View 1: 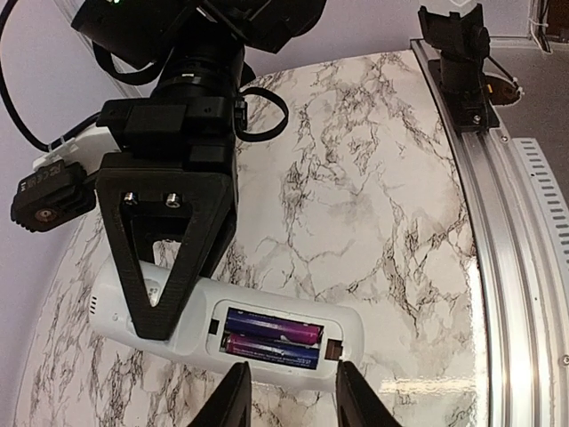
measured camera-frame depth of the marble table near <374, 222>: 12.6 in
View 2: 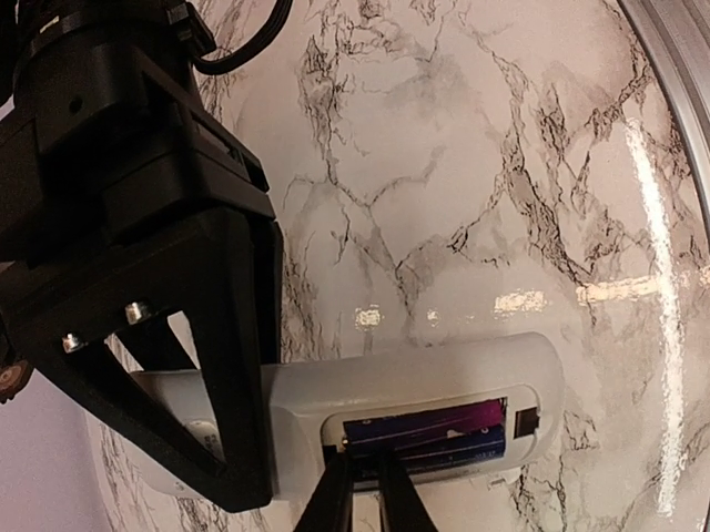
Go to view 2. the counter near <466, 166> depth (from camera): 7.4 in
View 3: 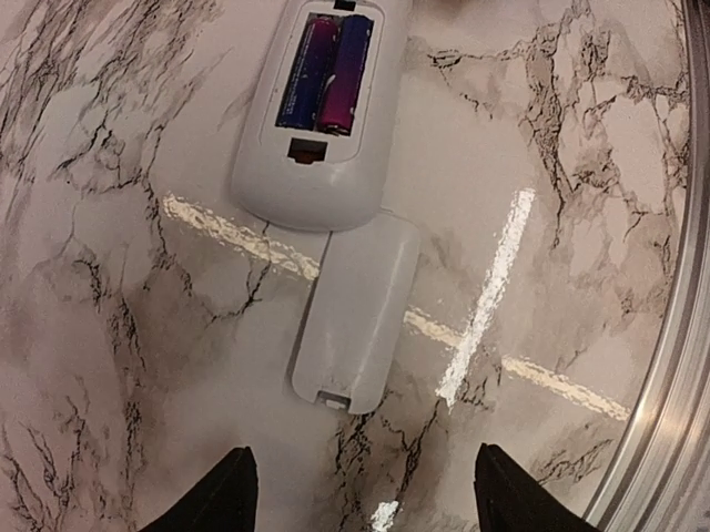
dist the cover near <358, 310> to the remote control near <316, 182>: 1.6 in
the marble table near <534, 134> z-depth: 4.9 in
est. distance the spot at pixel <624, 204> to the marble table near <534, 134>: 1.9 in
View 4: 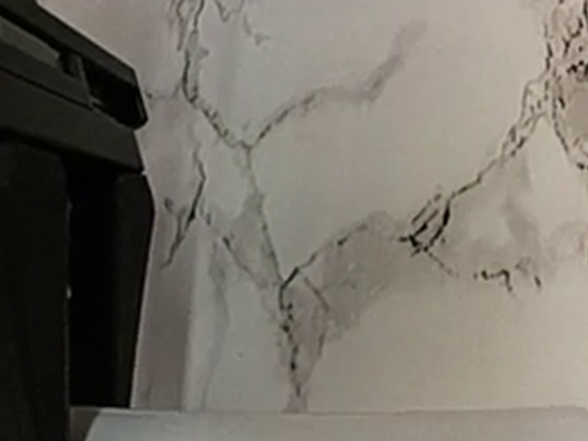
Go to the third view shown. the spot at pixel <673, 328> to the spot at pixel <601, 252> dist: 2.1 in
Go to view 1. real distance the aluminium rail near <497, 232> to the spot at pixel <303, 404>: 10.1 in
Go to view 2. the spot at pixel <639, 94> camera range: 5.5 in
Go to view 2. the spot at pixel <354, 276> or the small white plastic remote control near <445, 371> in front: The small white plastic remote control near <445, 371>
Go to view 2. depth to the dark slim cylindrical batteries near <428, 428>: 3.6 in
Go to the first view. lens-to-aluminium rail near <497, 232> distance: 10.3 in
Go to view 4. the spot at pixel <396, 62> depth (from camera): 7.3 in
